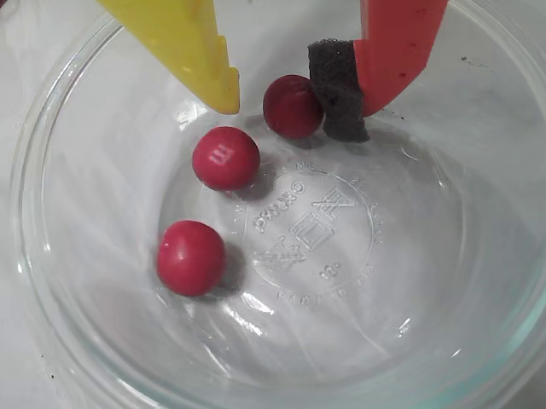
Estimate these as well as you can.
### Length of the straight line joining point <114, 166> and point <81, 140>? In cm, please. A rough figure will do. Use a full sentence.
Between point <114, 166> and point <81, 140>, the distance is 3 cm.

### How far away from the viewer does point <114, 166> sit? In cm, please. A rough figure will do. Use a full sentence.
The distance between the lens and point <114, 166> is 13 cm.

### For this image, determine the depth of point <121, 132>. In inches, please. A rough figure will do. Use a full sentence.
The z-distance from the camera to point <121, 132> is 5 in.

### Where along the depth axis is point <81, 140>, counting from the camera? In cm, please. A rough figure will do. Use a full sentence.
Point <81, 140> is at a depth of 13 cm.

